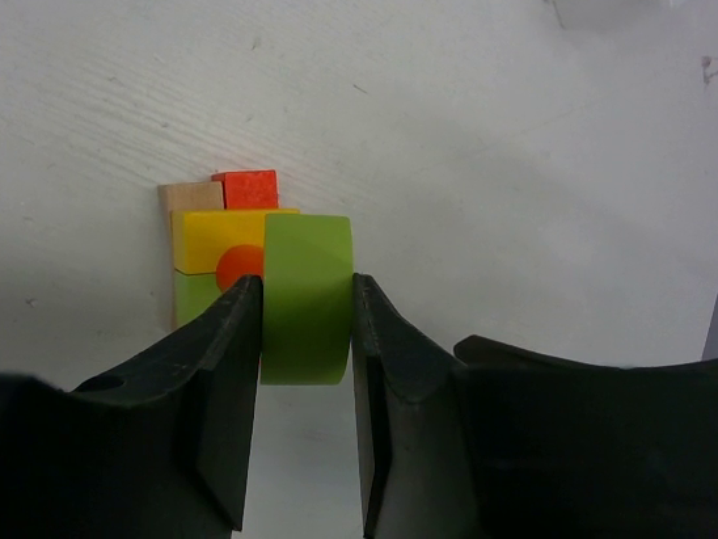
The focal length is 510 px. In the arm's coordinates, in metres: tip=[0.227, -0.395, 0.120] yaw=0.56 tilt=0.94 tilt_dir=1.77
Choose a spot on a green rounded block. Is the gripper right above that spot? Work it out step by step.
Green rounded block: pixel (305, 342)
Going straight down, the gripper lands at: (301, 312)
Error right in the picture ~ -0.004 m
Error up in the picture ~ -0.006 m
Picture right, in the arm's axes = (cos(yaw), sin(yaw)) = (cos(0.56), sin(0.56)) = (0.847, 0.531)
Picture up, in the arm's axes = (-sin(yaw), cos(yaw)) = (-0.531, 0.847)
Move = error right * picture right + error up * picture up = -0.004 * (0.847, 0.531) + (-0.006) * (-0.531, 0.847) = (0.000, -0.007) m
Target = tip + move = (0.227, -0.395) + (0.000, -0.007) = (0.227, -0.402) m
Length of the move = sqrt(0.000**2 + (-0.007)**2) = 0.007 m
Lined up (within 0.02 m)? 0.007 < 0.02, so yes
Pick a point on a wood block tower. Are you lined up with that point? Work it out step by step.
Wood block tower: pixel (223, 240)
Going straight down, the gripper lands at: (301, 312)
Error right in the picture ~ -0.005 m
Error up in the picture ~ 0.021 m
Picture right, in the arm's axes = (cos(yaw), sin(yaw)) = (cos(0.56), sin(0.56)) = (0.847, 0.531)
Picture up, in the arm's axes = (-sin(yaw), cos(yaw)) = (-0.531, 0.847)
Move = error right * picture right + error up * picture up = -0.005 * (0.847, 0.531) + 0.021 * (-0.531, 0.847) = (-0.015, 0.015) m
Target = tip + move = (0.227, -0.395) + (-0.015, 0.015) = (0.212, -0.380) m
Length of the move = sqrt((-0.015)**2 + 0.015**2) = 0.021 m
Lined up (within 0.02 m)? 0.021 >= 0.02, so no
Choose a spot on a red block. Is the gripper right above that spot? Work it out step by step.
Red block: pixel (246, 188)
Going straight down, the gripper lands at: (301, 312)
Error right in the picture ~ 0.012 m (measured parallel to the ground, though from here the point appears left of the landing spot)
Error up in the picture ~ 0.045 m
Picture right, in the arm's axes = (cos(yaw), sin(yaw)) = (cos(0.56), sin(0.56)) = (0.847, 0.531)
Picture up, in the arm's axes = (-sin(yaw), cos(yaw)) = (-0.531, 0.847)
Move = error right * picture right + error up * picture up = 0.012 * (0.847, 0.531) + 0.045 * (-0.531, 0.847) = (-0.014, 0.044) m
Target = tip + move = (0.227, -0.395) + (-0.014, 0.044) = (0.213, -0.351) m
Length of the move = sqrt((-0.014)**2 + 0.044**2) = 0.046 m
Lined up (within 0.02 m)? 0.046 >= 0.02, so no
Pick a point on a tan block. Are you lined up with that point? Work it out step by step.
Tan block: pixel (190, 196)
Going straight down, the gripper lands at: (301, 312)
Error right in the picture ~ -0.014 m
Error up in the picture ~ 0.040 m
Picture right, in the arm's axes = (cos(yaw), sin(yaw)) = (cos(0.56), sin(0.56)) = (0.847, 0.531)
Picture up, in the arm's axes = (-sin(yaw), cos(yaw)) = (-0.531, 0.847)
Move = error right * picture right + error up * picture up = -0.014 * (0.847, 0.531) + 0.040 * (-0.531, 0.847) = (-0.033, 0.026) m
Target = tip + move = (0.227, -0.395) + (-0.033, 0.026) = (0.194, -0.369) m
Length of the move = sqrt((-0.033)**2 + 0.026**2) = 0.042 m
Lined up (within 0.02 m)? 0.042 >= 0.02, so no
